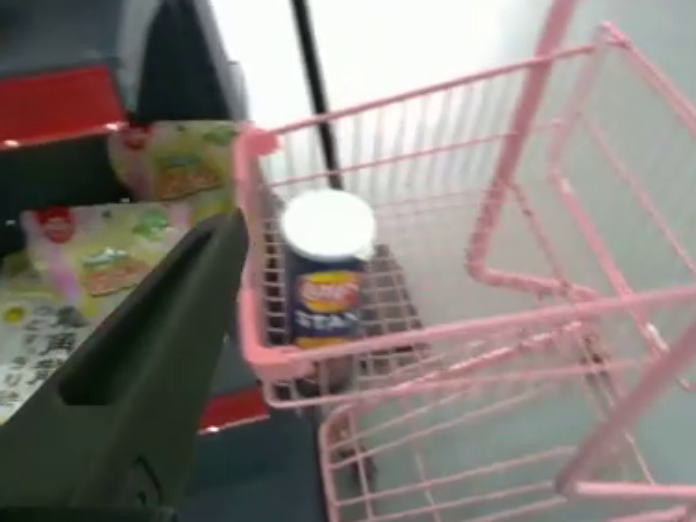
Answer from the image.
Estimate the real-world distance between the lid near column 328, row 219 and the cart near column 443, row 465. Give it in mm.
Roughly 820 millimetres.
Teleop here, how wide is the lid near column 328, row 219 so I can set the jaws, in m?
Roughly 0.068 metres.
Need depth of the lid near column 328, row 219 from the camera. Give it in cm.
Roughly 44.3 centimetres.
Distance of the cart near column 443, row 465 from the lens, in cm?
Roughly 114.0 centimetres.
